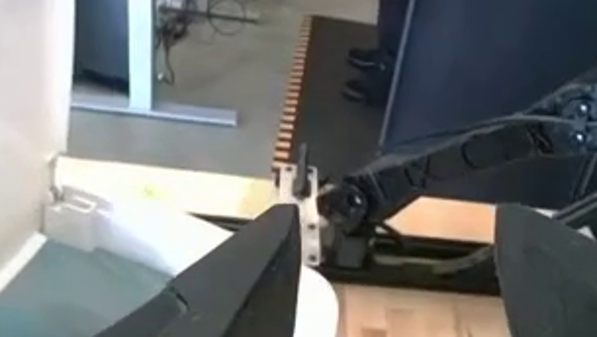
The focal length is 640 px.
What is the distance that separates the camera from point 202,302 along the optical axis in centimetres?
7.1

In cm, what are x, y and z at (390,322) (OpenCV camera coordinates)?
(10.3, 16.9, 71.2)

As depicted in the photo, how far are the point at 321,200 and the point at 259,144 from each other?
165.9 cm

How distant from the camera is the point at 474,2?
4.597ft

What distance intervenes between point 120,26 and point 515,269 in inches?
95.01

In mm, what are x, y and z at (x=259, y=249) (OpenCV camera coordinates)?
(-5, 11, 86)

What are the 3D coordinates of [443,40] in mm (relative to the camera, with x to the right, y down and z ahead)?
(343, -303, 1462)

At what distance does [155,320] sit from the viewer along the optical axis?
0.221 ft

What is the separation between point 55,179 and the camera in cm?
36.0

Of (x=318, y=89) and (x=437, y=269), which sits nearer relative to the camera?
(x=437, y=269)

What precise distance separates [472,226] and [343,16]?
106.11 inches

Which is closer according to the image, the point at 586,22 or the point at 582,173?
the point at 586,22

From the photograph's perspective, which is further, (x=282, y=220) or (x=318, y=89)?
(x=318, y=89)

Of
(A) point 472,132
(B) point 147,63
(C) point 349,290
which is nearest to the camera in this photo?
(A) point 472,132

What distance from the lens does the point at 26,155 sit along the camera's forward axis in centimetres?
32.6

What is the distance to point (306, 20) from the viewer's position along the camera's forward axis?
339.1 centimetres

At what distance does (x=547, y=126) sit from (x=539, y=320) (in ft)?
1.57

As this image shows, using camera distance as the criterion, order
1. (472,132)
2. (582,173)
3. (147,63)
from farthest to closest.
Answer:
(147,63), (582,173), (472,132)

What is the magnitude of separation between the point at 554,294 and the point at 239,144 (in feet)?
7.66

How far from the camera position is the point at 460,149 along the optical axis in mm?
600

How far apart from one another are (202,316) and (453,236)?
79.2cm

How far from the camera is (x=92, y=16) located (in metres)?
2.34

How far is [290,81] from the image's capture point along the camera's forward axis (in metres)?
2.84
